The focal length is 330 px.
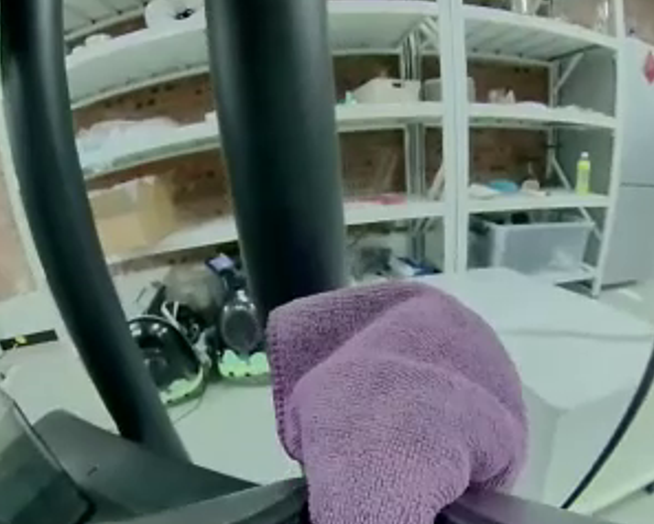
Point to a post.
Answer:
(269,31)

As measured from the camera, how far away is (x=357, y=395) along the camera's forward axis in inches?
3.55

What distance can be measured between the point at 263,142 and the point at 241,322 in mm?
1202

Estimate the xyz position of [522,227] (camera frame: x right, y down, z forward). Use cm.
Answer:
(95.1, -19.2, 147.4)

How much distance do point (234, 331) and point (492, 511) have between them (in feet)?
4.204

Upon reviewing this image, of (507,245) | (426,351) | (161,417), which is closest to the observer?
(426,351)

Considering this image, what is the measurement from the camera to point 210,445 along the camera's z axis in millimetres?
1026

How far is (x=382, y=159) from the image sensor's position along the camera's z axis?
1992mm

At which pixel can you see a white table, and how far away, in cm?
(600, 342), 61.4 cm

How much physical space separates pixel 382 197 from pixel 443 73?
0.715 m

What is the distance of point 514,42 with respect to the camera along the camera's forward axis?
1.542m

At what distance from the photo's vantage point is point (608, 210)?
1.476 meters

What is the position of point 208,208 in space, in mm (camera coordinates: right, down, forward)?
(-714, -331, 2002)

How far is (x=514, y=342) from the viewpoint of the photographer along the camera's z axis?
0.705m

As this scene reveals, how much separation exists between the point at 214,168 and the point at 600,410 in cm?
205.6

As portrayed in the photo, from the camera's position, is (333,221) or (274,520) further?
(333,221)

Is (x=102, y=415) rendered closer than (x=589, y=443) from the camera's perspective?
No

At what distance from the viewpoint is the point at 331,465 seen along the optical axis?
7.6 cm

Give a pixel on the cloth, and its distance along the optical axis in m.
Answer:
(393, 452), 0.072 m

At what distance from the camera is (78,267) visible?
231mm
